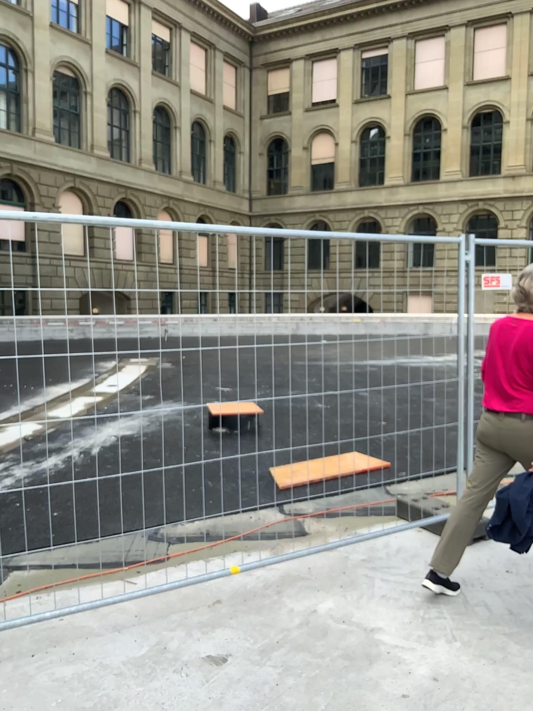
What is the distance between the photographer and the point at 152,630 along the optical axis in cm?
285

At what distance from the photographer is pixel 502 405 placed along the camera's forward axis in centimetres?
306

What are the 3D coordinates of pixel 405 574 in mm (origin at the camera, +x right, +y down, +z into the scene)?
(786, 1264, 3408)

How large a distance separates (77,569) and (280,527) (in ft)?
4.44

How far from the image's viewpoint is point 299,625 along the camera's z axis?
2.89m

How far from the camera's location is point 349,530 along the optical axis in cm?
407

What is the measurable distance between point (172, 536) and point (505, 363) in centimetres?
234

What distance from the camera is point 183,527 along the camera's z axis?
4.04 metres

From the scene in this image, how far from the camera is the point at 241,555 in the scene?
3.69 metres

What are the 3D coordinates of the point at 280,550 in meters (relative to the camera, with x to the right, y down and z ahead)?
(0.08, 1.24, 3.77)

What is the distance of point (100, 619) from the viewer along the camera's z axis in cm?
295

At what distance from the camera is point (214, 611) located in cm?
302

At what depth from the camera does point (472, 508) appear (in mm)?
3059

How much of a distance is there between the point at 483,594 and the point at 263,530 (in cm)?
149

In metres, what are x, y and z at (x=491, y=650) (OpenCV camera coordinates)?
(1.00, 1.32, 2.66)
